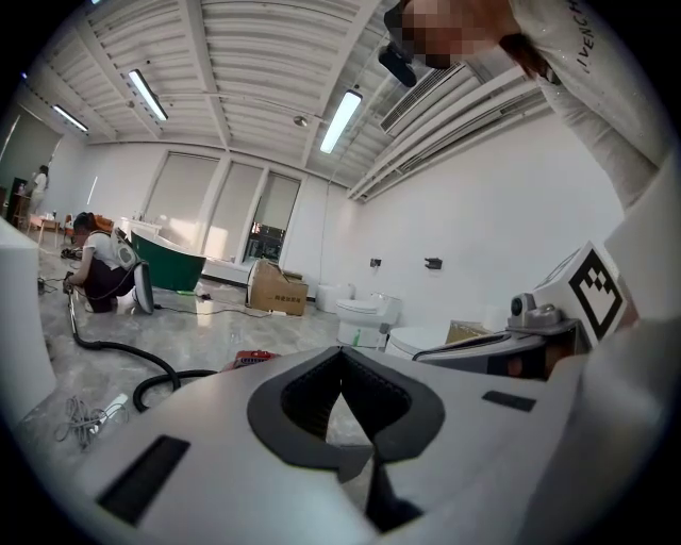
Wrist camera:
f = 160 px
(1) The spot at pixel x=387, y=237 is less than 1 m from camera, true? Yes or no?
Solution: no
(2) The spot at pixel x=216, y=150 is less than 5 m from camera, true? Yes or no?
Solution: yes
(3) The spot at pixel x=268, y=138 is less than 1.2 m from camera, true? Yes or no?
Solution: no
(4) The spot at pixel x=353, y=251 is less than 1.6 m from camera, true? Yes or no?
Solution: no
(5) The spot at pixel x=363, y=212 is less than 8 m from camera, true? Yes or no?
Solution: yes
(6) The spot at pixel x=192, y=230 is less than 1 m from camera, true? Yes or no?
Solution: no
